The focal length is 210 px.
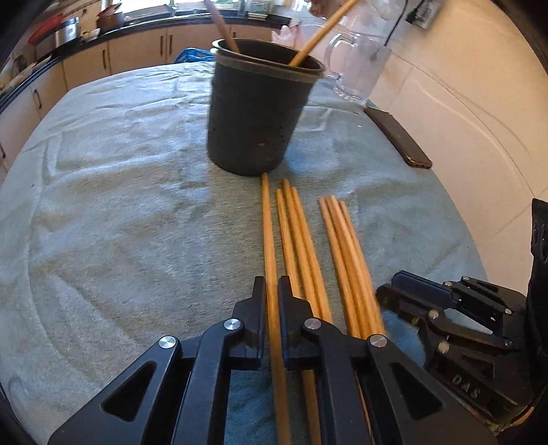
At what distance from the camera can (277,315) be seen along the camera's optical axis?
12.0 centimetres

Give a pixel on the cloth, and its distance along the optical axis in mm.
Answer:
(120, 205), 132 mm

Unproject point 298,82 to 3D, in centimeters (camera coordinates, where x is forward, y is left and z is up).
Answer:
(10.7, -1.6, 9.0)

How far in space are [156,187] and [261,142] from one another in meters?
0.091

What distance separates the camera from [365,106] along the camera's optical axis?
0.348 metres

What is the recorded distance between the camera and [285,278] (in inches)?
4.73

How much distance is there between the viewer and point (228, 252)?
13.7 centimetres

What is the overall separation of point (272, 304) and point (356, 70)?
1.428 feet

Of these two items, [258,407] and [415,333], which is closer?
[258,407]

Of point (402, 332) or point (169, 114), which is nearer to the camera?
point (402, 332)

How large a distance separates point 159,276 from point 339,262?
0.125m

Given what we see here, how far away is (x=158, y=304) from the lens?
10.8 centimetres

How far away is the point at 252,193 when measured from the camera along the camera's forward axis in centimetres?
16.7

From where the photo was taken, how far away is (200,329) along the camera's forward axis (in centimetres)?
10.8

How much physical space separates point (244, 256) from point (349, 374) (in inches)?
3.96

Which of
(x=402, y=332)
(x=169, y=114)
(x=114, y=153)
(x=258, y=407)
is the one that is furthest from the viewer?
(x=169, y=114)

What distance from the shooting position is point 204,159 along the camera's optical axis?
0.176 metres

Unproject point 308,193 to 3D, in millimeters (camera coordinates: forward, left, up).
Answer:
(182, -31, 30)

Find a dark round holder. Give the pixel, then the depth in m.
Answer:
(256, 116), 0.126 m
